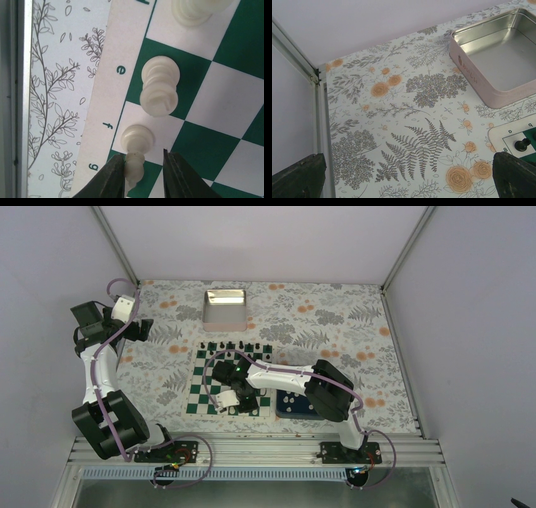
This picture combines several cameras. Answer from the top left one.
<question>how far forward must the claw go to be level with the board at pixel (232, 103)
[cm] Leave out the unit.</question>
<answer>1.9</answer>
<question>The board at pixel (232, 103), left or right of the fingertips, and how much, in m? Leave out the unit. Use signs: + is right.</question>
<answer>0.047</answer>
